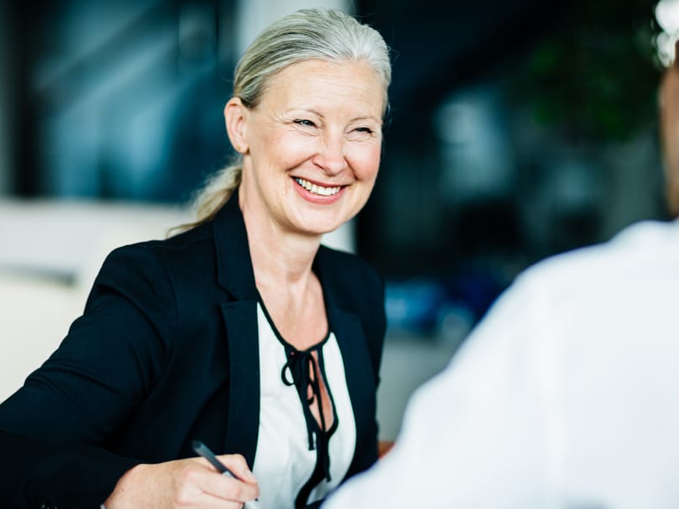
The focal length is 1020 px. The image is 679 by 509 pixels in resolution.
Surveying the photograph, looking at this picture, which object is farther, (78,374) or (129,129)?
(129,129)

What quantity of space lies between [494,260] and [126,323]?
23.1 feet

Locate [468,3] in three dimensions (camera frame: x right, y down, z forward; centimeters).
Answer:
(99, -194, 797)

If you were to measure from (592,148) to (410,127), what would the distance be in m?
2.03

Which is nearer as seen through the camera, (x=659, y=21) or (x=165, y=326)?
(x=165, y=326)

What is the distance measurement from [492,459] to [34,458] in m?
0.67

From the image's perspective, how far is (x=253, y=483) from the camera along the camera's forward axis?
1.23 meters

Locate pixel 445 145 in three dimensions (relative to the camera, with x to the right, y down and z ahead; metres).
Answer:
(0.86, -0.89, 8.37)

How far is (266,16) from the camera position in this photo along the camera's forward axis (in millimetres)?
4935

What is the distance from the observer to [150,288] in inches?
55.6

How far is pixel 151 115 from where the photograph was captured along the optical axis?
320 inches

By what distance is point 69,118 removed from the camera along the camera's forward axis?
8.04 meters

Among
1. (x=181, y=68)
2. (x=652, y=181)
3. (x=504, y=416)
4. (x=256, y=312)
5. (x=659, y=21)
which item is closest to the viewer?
(x=504, y=416)

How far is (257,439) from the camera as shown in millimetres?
1479

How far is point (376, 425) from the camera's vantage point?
67.9 inches

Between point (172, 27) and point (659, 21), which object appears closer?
point (659, 21)

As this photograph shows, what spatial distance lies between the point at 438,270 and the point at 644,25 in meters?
3.35

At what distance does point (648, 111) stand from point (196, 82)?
383 centimetres

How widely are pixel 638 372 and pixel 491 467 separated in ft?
0.45

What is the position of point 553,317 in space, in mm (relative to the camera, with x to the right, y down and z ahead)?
(170, 50, 826)

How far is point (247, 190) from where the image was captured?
63.3 inches

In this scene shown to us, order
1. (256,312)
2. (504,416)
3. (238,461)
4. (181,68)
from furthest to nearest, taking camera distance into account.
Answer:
1. (181,68)
2. (256,312)
3. (238,461)
4. (504,416)

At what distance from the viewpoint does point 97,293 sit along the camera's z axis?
55.8 inches
